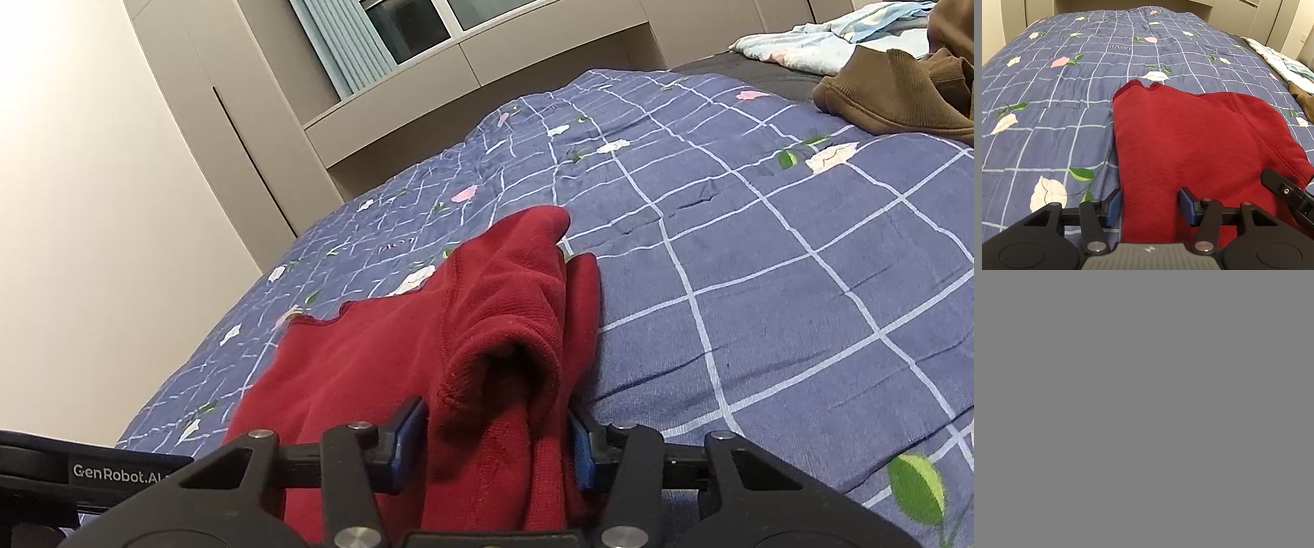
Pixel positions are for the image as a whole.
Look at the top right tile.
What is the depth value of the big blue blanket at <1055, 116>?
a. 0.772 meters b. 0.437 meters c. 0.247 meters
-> c. 0.247 meters
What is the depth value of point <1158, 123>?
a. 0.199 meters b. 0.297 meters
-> a. 0.199 meters
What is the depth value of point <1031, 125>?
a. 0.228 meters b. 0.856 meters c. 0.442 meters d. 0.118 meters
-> a. 0.228 meters
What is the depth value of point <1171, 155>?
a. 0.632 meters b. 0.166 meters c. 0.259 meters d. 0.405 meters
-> b. 0.166 meters
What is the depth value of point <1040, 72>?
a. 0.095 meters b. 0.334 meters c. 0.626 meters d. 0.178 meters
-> b. 0.334 meters
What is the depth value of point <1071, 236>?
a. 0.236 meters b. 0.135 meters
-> b. 0.135 meters
